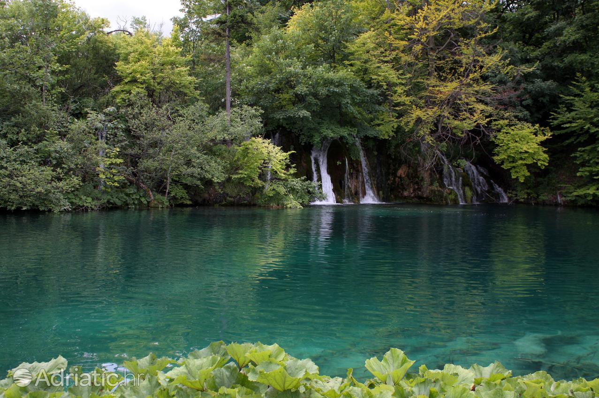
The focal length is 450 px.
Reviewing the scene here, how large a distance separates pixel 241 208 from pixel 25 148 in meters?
9.31

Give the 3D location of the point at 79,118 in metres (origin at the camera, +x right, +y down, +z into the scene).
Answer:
(-10.85, -3.96, 22.20)

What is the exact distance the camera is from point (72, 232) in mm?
12094

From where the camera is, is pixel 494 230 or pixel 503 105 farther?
pixel 503 105

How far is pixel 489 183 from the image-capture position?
104 feet

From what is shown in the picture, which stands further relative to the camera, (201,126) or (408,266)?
(201,126)

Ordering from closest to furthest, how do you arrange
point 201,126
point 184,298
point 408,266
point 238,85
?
1. point 184,298
2. point 408,266
3. point 201,126
4. point 238,85

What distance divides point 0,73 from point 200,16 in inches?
653

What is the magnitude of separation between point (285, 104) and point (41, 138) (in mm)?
13406

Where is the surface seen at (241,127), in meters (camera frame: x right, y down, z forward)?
(-2.92, -3.62, 22.83)

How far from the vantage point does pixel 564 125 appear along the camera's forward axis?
86.9 feet

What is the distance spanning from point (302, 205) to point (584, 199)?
672 inches

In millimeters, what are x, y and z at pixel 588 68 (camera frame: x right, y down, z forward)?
(17168, -7777, 26766)

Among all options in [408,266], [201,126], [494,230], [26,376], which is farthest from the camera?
[201,126]

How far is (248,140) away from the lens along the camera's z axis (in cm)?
2419

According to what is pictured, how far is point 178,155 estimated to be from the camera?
828 inches

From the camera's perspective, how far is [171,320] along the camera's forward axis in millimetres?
5383

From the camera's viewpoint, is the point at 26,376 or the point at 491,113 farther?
the point at 491,113

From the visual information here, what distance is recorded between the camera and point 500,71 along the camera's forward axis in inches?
1088

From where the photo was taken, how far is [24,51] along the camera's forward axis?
65.9 feet

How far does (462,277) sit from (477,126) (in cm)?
2603

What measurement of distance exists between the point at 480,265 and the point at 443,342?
4.47 m

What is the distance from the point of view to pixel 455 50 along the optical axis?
28453 mm
